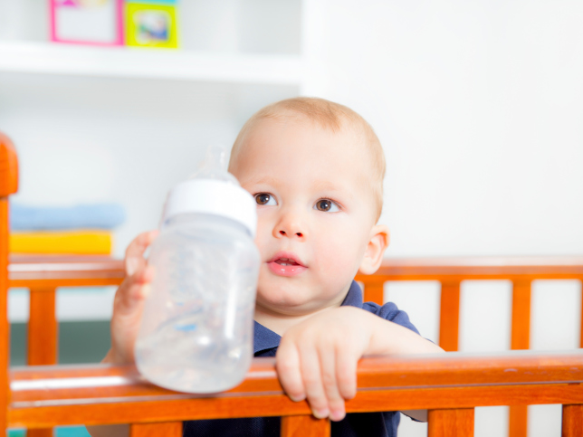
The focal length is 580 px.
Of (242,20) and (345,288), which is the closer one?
(345,288)

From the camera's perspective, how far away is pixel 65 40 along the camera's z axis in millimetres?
1300

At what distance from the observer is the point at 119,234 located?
1525 millimetres

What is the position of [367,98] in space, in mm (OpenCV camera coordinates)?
(203, -323, 1567)

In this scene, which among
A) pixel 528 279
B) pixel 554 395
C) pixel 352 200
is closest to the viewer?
pixel 554 395

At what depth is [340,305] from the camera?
792mm

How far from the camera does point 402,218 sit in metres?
1.61

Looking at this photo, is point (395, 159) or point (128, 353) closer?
point (128, 353)

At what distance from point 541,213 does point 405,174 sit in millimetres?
423

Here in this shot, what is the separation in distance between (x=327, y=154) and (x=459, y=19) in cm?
108

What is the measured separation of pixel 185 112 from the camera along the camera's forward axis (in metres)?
1.54

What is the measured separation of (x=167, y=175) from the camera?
1585 mm

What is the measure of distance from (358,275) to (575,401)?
22.6 inches

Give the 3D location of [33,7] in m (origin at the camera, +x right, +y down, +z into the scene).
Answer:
(-0.64, -0.52, 1.43)

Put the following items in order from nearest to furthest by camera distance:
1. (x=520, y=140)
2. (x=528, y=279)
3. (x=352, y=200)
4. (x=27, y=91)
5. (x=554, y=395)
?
(x=554, y=395) → (x=352, y=200) → (x=528, y=279) → (x=27, y=91) → (x=520, y=140)

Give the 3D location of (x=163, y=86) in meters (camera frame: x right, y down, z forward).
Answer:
(-0.29, -0.30, 1.33)

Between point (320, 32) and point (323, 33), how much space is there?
0.23 m

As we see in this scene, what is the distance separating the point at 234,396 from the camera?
0.44 meters

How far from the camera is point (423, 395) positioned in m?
0.48

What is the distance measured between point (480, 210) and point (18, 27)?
131 cm

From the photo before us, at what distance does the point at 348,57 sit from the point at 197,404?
1.28 metres

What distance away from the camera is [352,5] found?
1544 mm
